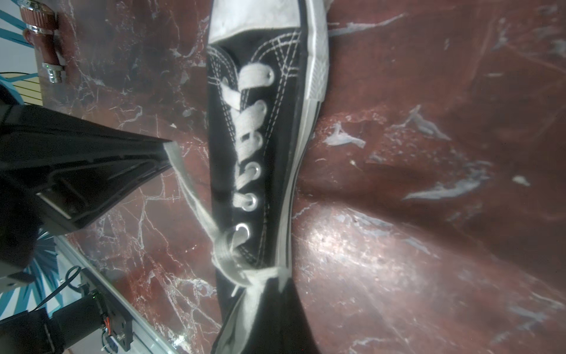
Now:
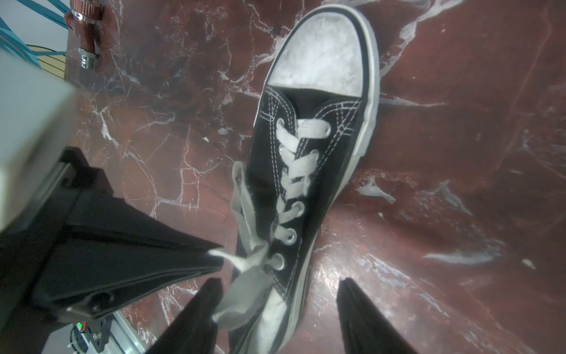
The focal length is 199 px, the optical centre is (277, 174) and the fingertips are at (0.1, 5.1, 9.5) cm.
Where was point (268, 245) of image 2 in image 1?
[230, 217]
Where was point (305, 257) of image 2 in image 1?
[279, 223]
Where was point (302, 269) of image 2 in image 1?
[278, 236]
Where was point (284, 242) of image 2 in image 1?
[245, 209]
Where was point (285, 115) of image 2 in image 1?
[226, 71]
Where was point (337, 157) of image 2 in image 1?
[287, 104]
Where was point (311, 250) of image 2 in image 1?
[287, 215]
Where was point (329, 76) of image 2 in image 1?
[258, 9]
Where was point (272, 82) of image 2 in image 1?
[210, 39]
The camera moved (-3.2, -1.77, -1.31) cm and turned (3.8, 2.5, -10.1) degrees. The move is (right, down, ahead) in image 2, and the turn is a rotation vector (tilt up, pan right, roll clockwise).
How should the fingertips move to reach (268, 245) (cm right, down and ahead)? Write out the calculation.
Match in image 1: (230, 217)
Lens distortion: small
Corrected for the turn = (230, 217) rotated by (-3.8, -2.5, 10.1) degrees = (212, 222)
Disparity in x = 212 - 268 = -56 px
Pixels from centre = 212 - 277 = -65 px
Depth = (focal length * move right - pixels from centre * move ahead) / disparity = (199 * (-3.2) - (-65) * (-1.31)) / (-56) = (-636.8 - 85.15) / (-56) = -721.95 / (-56) = 12.9 cm
Right of the camera ≈ -0.6 cm
Down from the camera ≈ 4.3 cm
From the fingertips = (right, down, depth) - fingertips = (-0.6, 4.3, 12.9) - (0.1, 5.1, 9.5) = (-0.7, -0.8, 3.4) cm
If I closed now, would that point be between the fingertips? no
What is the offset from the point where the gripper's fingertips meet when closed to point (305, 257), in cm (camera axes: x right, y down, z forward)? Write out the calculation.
Match in image 1: (279, 223)
Lens distortion: small
Corrected for the turn = (279, 223) rotated by (-3.8, -2.5, 10.1) degrees = (260, 236)
Disparity in x = 260 - 305 = -45 px
Pixels from centre = 260 - 277 = -17 px
Depth = (focal length * move right - pixels from centre * move ahead) / disparity = (199 * (-3.2) - (-17) * (-1.31)) / (-45) = (-636.8 - 22.27) / (-45) = -659.07 / (-45) = 14.6 cm
Right of the camera ≈ 2.0 cm
Down from the camera ≈ 5.7 cm
From the fingertips = (right, down, depth) - fingertips = (2.0, 5.7, 14.6) - (0.1, 5.1, 9.5) = (1.9, 0.6, 5.1) cm
If I closed now, would that point be between the fingertips? no
